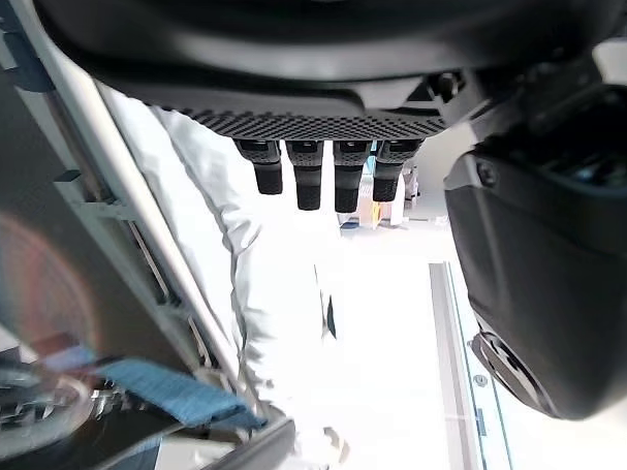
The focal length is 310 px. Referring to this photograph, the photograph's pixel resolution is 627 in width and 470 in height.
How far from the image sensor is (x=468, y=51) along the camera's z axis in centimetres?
5.1

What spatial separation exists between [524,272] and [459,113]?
37mm

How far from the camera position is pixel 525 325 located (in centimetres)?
7.3

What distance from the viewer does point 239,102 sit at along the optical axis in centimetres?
6.3

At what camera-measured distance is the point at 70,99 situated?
1.130 feet

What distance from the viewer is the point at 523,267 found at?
66 millimetres

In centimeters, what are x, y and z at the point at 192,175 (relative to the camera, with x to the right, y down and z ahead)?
(-16.7, -8.3, 44.5)

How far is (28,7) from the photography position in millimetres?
293

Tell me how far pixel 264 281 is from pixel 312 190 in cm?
48.1

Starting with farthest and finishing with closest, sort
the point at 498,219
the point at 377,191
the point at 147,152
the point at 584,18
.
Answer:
1. the point at 147,152
2. the point at 377,191
3. the point at 498,219
4. the point at 584,18

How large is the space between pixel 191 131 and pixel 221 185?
0.280 feet

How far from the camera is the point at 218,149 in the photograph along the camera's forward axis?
429 millimetres

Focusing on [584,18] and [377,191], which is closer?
[584,18]

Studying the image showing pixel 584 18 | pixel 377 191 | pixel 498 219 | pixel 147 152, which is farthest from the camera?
pixel 147 152

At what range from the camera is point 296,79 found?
0.056 metres

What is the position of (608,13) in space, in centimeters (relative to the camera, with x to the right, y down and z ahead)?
(4.4, -3.3, 4.5)

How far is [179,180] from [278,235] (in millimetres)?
235

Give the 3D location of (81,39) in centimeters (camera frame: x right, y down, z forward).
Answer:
(-3.6, -3.1, 5.1)

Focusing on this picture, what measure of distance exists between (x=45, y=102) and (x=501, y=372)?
48.1 cm

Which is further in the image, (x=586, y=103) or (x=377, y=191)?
(x=377, y=191)

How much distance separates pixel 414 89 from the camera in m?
0.060

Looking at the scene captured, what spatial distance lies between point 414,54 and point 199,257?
0.514m

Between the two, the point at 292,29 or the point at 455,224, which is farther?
the point at 455,224
